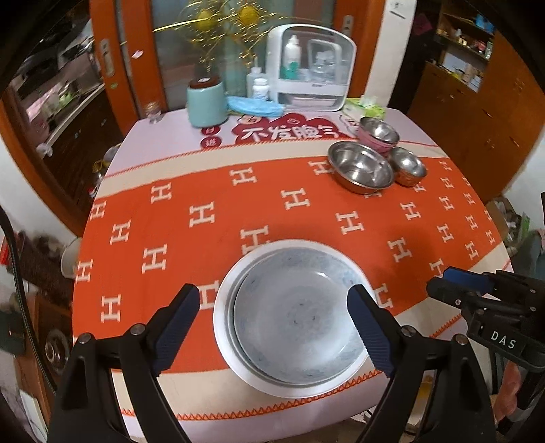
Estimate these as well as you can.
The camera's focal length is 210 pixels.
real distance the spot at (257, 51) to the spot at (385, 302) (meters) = 0.780
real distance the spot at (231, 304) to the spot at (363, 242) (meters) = 0.242
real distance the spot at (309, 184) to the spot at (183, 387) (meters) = 0.415
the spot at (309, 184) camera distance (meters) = 0.411
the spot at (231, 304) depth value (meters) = 0.263
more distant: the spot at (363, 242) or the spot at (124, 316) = spot at (363, 242)
